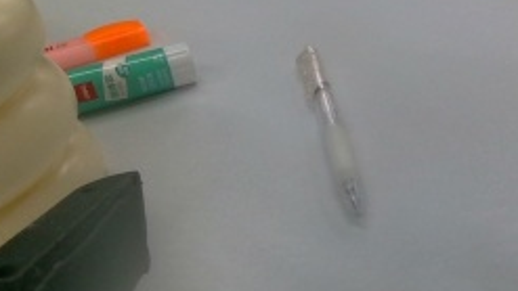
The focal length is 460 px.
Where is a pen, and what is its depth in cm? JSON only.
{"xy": [338, 149], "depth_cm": 21.8}
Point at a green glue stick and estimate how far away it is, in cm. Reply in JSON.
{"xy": [141, 74], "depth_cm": 26.2}
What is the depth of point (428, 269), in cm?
16.8
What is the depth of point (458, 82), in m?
0.26
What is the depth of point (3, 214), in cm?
15.7
